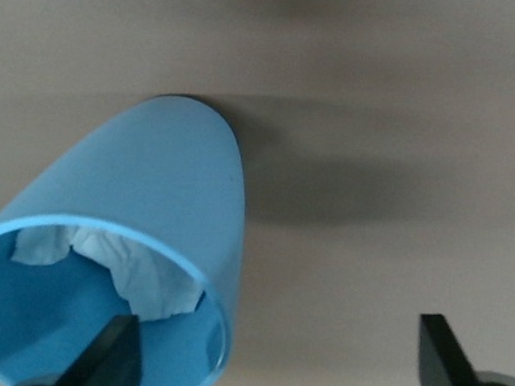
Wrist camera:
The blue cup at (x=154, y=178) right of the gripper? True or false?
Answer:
False
